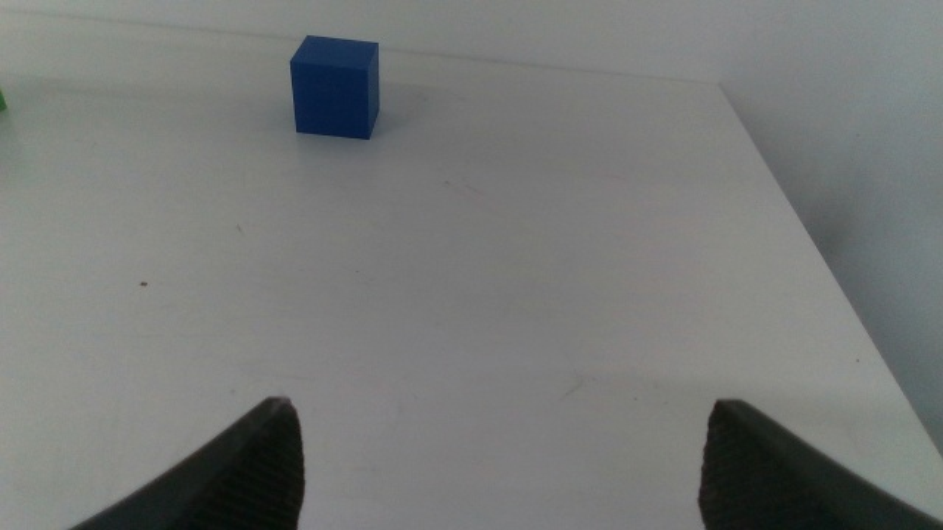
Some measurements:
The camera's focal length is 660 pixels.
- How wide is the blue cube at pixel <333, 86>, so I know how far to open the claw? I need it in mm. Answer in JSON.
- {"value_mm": 60}
